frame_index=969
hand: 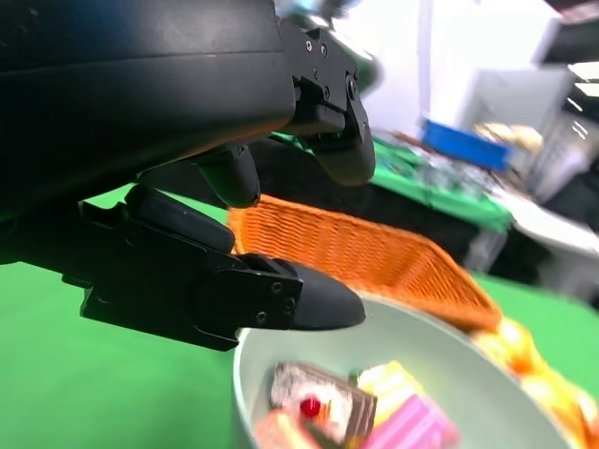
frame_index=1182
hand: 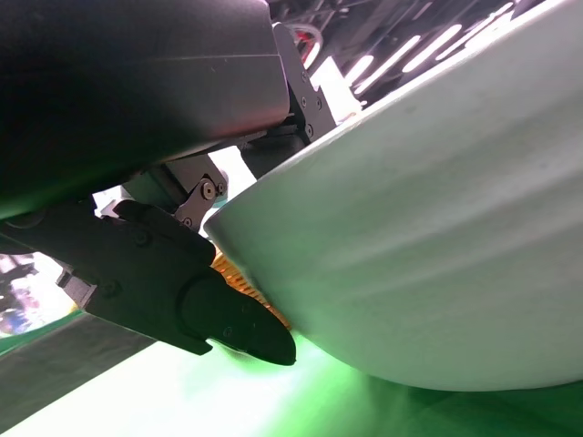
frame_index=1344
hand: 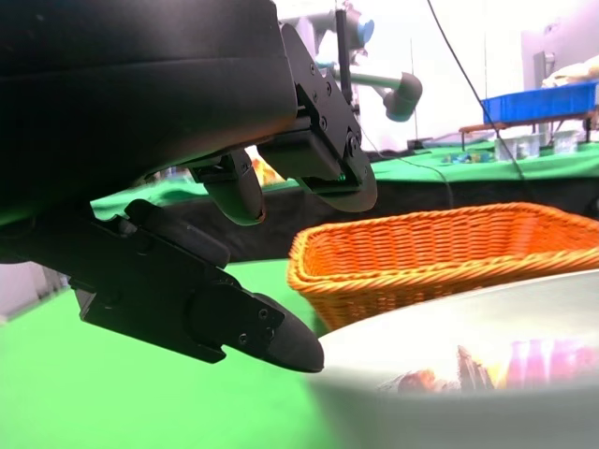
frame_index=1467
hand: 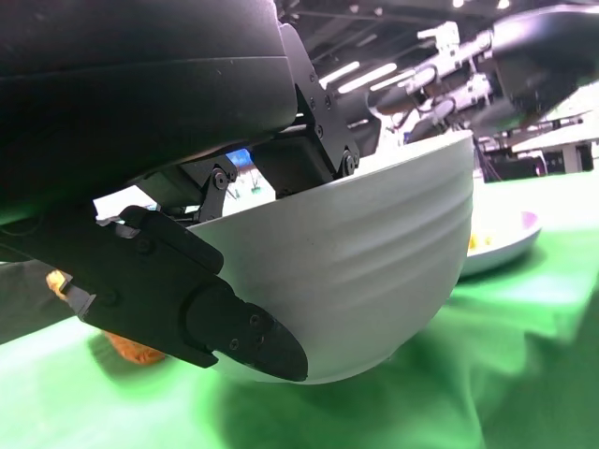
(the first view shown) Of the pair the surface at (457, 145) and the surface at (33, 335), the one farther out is the surface at (457, 145).
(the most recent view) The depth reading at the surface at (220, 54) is 2.4 inches.
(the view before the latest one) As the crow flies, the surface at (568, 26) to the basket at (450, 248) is 49.0 inches.
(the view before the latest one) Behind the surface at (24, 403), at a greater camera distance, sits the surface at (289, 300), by 5.8 inches.
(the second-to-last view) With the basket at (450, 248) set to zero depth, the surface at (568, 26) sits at 30.1 inches.
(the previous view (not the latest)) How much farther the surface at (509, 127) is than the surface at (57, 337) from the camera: 21.7 inches.
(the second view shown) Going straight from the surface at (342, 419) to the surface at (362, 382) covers 0.9 inches.
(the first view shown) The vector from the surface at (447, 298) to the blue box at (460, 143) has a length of 30.0 inches.
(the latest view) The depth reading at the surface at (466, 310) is 10.3 inches.
